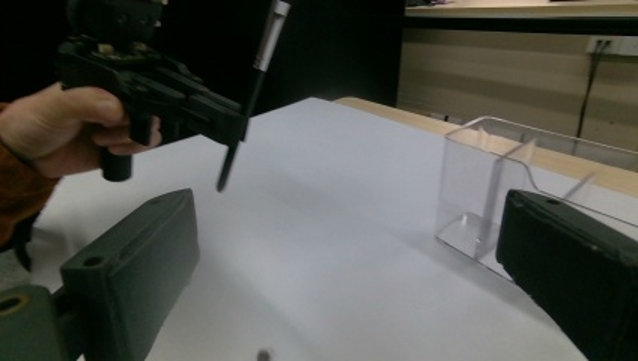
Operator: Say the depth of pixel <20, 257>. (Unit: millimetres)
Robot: approx. 322 mm
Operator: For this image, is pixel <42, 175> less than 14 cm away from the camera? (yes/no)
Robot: no
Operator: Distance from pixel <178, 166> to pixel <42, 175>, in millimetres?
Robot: approx. 215 mm
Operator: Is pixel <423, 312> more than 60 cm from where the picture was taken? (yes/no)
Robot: no
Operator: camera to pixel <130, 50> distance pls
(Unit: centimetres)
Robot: approx. 23 cm
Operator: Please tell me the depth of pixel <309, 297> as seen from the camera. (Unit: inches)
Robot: approx. 10 in
